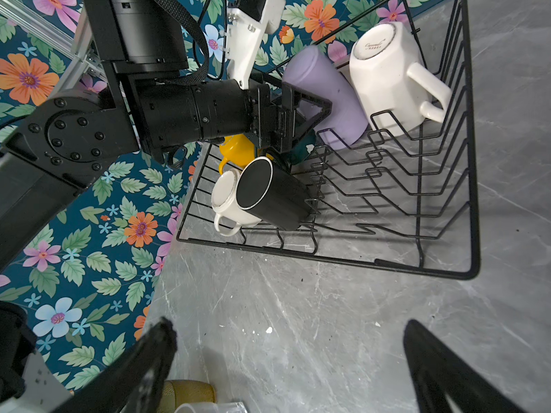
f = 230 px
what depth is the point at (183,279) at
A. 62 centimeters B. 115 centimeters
A. 62 centimeters
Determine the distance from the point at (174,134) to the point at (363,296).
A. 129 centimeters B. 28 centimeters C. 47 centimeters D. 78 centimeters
B. 28 centimeters
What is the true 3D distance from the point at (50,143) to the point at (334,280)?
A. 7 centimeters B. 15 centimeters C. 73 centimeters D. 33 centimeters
D. 33 centimeters
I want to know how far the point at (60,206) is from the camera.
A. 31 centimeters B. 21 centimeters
B. 21 centimeters
